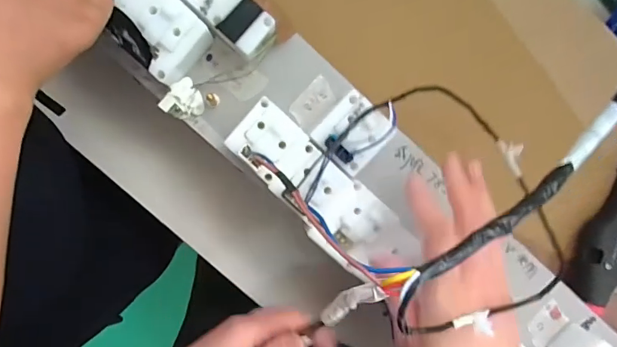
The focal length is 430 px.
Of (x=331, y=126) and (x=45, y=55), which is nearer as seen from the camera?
(x=45, y=55)

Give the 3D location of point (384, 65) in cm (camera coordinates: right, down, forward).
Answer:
(7.5, -10.9, 46.1)

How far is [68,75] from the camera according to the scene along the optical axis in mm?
390

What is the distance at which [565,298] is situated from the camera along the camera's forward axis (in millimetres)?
383

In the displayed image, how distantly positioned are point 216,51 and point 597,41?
34.0 centimetres

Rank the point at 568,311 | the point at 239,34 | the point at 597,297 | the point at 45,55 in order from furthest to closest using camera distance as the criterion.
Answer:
the point at 597,297
the point at 568,311
the point at 239,34
the point at 45,55

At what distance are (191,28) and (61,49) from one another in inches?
3.51

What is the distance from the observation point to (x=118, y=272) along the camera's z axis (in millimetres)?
603

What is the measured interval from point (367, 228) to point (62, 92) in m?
0.311

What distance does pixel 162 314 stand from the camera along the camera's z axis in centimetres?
54.7

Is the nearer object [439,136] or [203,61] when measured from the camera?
[203,61]

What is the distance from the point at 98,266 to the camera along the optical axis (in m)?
0.573

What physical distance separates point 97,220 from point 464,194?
49.3 cm

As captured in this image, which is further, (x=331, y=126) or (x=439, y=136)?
(x=439, y=136)

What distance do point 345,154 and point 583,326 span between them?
26.7cm

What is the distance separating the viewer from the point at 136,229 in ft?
2.079

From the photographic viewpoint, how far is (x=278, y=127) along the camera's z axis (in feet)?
1.014

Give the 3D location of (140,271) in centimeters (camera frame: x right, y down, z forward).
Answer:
(-26.3, 15.3, 63.7)

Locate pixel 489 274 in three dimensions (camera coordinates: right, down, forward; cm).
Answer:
(11.2, 6.4, 27.2)

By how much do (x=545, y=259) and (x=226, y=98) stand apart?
365 mm

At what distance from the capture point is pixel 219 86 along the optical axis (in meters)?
0.342

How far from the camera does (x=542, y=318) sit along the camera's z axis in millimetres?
381

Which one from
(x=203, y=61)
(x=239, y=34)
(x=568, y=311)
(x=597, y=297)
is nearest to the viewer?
(x=239, y=34)
